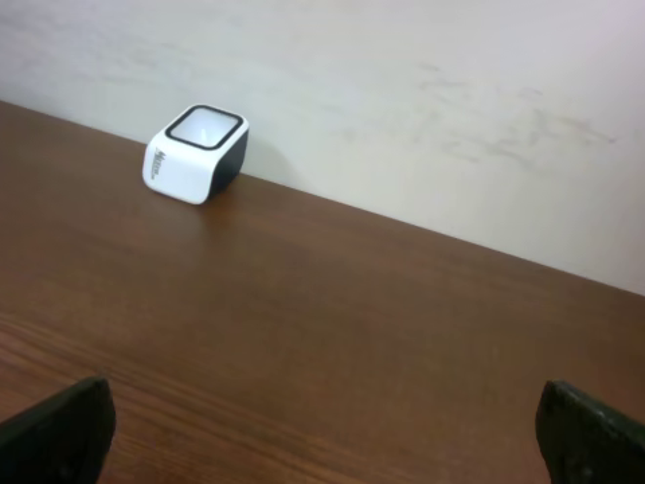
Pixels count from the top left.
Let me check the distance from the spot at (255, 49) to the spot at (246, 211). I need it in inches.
8.5
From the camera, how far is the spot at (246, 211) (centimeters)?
54.7
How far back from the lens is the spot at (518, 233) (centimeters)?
60.1
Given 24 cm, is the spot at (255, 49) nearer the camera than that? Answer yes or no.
no
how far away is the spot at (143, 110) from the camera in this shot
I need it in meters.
0.640
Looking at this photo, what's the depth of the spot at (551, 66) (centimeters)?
50.3
